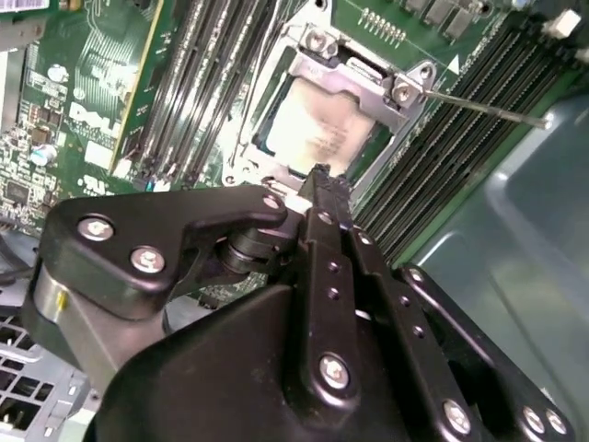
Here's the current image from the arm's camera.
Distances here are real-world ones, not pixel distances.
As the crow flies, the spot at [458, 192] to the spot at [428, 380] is 15.1 cm.
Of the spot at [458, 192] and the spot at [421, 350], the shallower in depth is the spot at [421, 350].
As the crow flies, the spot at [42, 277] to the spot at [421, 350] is 7.9 cm.
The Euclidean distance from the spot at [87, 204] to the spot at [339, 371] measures 6.0 cm.
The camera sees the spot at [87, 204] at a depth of 7.5 cm.
